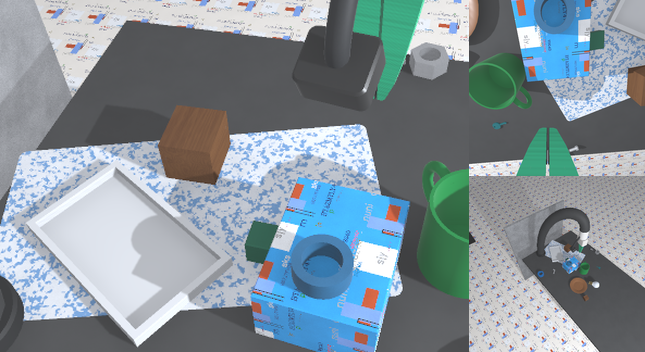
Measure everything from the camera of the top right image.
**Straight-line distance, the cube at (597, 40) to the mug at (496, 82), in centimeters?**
21.3 cm

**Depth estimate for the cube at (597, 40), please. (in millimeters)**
212 mm

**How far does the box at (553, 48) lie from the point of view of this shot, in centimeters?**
18.0 cm

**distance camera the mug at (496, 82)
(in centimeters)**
26.2 cm

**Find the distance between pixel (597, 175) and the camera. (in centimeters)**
154.2 cm

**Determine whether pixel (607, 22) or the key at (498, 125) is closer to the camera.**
pixel (607, 22)

